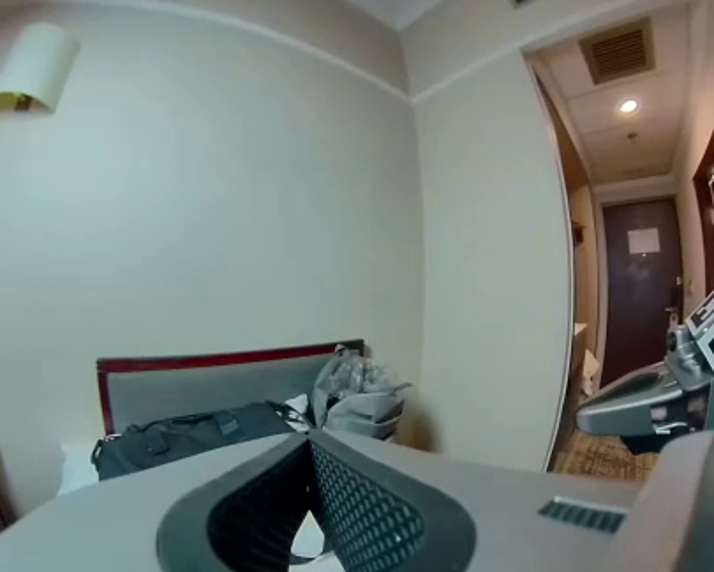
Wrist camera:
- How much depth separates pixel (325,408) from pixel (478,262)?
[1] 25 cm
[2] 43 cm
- 2
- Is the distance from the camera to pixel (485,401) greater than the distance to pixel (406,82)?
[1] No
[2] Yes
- 1
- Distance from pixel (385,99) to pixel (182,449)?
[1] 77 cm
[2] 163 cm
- 2
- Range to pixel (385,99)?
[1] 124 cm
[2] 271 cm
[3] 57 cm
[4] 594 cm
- 1
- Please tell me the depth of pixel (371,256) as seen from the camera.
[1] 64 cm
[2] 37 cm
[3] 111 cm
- 3
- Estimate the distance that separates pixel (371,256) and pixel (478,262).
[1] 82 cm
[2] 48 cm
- 2
